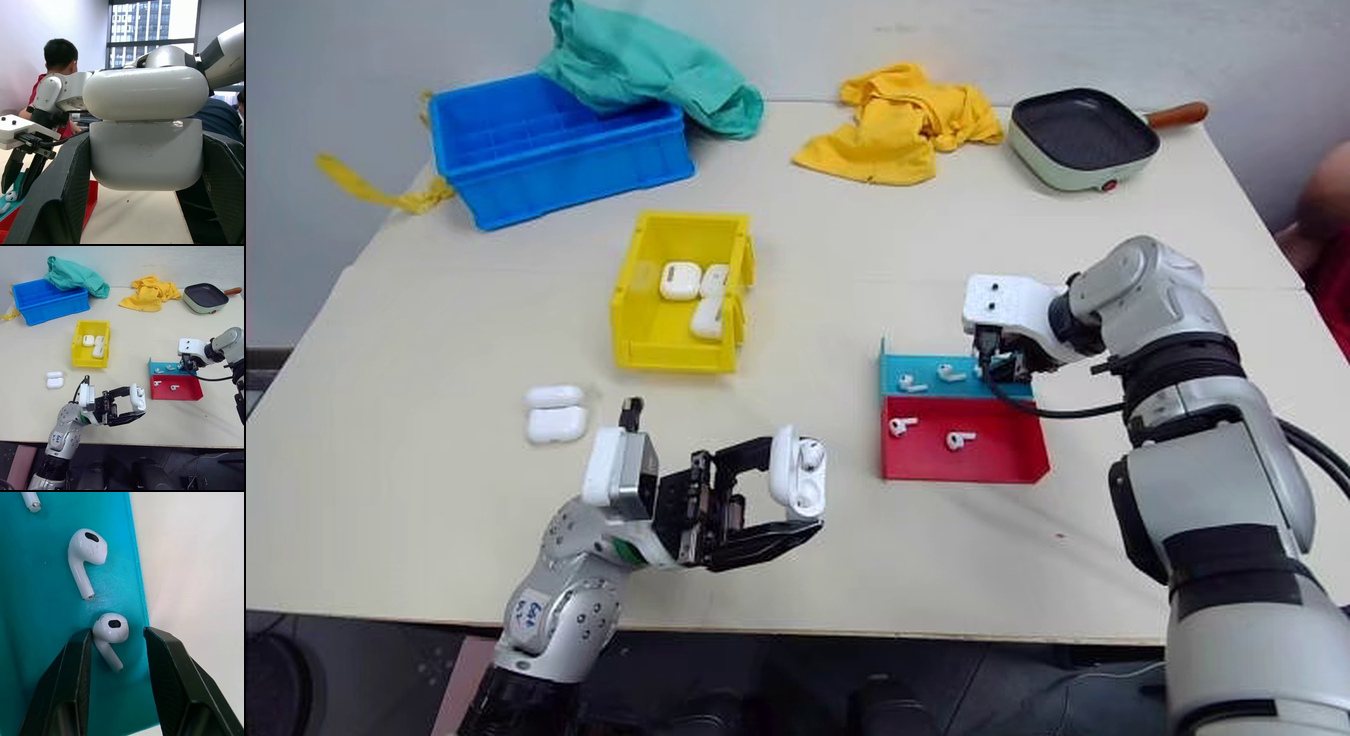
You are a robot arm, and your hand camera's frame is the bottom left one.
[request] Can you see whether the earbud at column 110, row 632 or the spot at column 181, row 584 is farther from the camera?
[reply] spot at column 181, row 584
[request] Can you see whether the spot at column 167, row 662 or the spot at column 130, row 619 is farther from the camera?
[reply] spot at column 130, row 619
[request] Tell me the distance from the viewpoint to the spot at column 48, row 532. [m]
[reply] 0.096
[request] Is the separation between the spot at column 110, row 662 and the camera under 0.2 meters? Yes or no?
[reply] Yes
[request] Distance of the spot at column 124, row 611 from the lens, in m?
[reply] 0.111
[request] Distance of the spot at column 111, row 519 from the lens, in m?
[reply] 0.105
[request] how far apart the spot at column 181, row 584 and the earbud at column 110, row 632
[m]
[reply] 0.064
